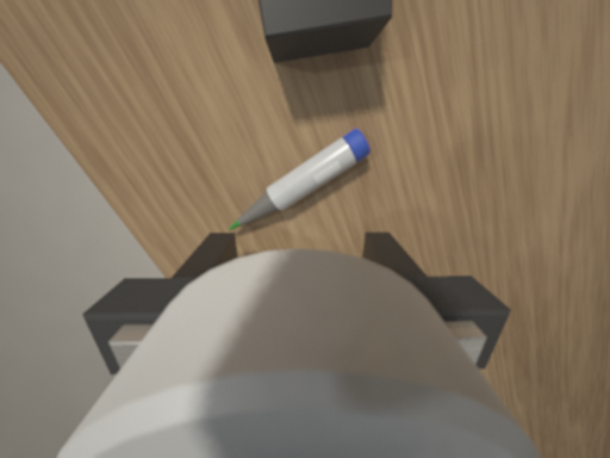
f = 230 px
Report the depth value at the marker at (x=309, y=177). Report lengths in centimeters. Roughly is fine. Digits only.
12

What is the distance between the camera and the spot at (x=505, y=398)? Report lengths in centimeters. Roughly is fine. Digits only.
21

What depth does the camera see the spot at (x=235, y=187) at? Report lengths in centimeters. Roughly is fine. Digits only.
13

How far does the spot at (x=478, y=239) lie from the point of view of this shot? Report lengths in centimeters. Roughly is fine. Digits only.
15

